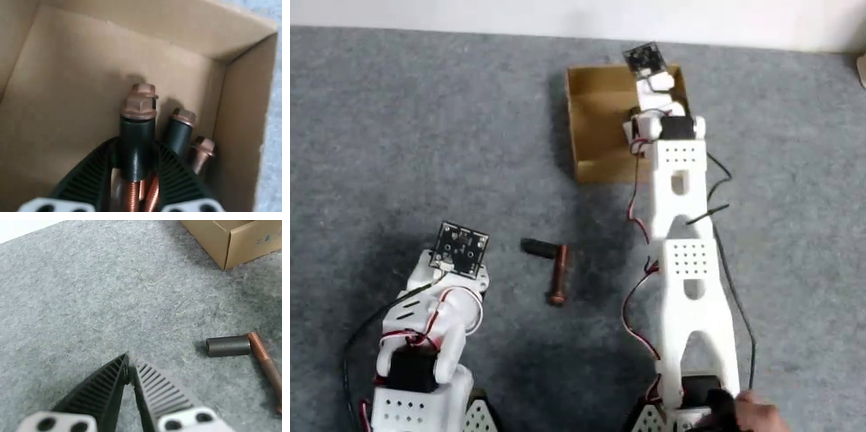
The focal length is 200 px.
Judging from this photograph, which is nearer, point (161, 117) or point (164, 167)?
point (164, 167)

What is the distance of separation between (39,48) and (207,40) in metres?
0.114

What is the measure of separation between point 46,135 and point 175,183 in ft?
0.297

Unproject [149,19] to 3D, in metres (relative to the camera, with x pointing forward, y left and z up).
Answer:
(0.134, -0.002, 0.058)

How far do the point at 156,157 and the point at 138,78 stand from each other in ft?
0.198

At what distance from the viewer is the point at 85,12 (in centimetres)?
14.1

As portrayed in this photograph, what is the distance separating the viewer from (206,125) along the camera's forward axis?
0.480ft

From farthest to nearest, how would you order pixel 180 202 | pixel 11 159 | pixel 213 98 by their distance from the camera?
pixel 213 98 > pixel 11 159 > pixel 180 202

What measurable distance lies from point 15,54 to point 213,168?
0.502ft

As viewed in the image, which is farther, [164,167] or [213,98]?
[213,98]

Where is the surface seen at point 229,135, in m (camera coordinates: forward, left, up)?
(0.129, -0.054, -0.019)

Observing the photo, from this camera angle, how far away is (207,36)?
0.134 meters

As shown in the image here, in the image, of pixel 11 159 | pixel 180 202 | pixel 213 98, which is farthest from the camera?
pixel 213 98

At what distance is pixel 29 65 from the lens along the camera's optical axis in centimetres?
13.3

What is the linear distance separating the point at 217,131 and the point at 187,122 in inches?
1.21

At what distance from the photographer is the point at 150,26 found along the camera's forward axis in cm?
13.9

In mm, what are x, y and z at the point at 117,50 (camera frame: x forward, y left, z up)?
(142, 21, 40)

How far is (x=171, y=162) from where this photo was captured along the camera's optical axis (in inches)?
3.90

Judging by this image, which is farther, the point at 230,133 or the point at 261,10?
the point at 261,10

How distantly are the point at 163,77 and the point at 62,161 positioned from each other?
0.291 ft

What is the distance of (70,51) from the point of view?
138mm

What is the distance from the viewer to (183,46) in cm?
15.0

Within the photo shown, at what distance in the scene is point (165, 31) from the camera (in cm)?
14.1
